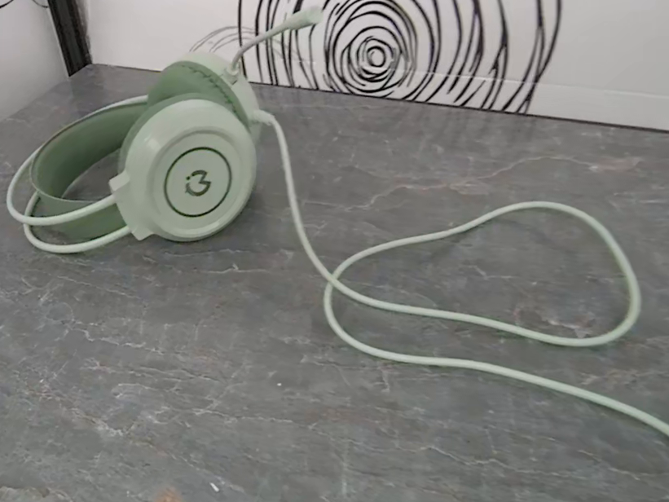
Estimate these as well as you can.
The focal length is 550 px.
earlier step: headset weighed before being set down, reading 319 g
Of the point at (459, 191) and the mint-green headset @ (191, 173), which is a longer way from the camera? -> the point at (459, 191)
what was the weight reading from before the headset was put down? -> 319 g
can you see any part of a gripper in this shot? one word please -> no
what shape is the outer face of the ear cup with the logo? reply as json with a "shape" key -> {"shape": "round"}
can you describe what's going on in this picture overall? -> a pale green headset with a microphone is resting on a dark grey, stone-look surface. its matching cable loops across the right side and runs out of view. behind it is a white backdrop with black swirling lines on it.
